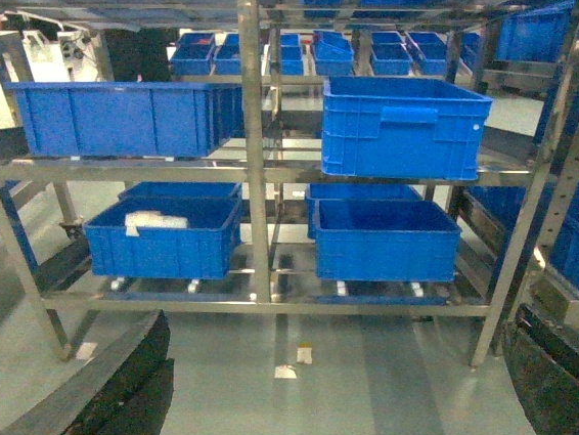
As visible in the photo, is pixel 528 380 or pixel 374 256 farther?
pixel 374 256

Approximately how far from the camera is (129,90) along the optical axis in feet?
3.127

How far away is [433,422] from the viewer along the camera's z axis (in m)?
1.120

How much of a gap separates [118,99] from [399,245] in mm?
826

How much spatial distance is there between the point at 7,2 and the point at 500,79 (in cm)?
140.2

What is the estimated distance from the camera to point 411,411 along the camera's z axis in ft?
3.774

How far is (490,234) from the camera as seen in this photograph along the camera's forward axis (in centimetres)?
148.3

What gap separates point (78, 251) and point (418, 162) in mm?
1146

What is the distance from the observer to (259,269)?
109.7 centimetres

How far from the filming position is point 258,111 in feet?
2.917

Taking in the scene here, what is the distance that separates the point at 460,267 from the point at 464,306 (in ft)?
0.837

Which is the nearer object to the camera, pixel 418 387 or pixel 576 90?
pixel 576 90

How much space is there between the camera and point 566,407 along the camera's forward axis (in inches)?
3.17

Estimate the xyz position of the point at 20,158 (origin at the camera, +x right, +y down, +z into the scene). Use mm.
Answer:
(-654, -145, 1029)

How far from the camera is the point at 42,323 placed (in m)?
1.229

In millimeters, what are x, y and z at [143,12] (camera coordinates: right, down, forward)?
(-398, -561, 1146)

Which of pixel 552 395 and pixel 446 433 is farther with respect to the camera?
pixel 446 433

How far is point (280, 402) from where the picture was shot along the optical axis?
1189 mm

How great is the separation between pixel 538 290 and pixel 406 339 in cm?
45.0

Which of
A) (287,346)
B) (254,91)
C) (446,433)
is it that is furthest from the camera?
(287,346)

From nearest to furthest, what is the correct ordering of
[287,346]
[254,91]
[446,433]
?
[254,91] < [446,433] < [287,346]

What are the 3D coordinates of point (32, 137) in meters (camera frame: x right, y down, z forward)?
(-0.617, -0.192, 1.012)

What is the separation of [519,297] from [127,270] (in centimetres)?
115.0
